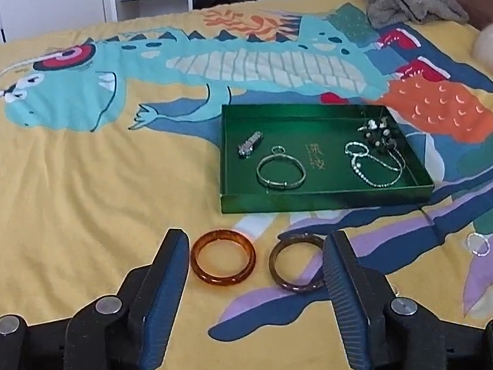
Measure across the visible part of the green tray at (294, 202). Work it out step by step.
Real span ≈ 30.7 cm
Edges: (220, 159), (416, 155)
Span in pixels = √((416 - 220)² + (159 - 155)²) = 196 px
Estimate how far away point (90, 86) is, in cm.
70.9
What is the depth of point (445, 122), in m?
0.582
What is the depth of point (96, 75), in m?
0.756
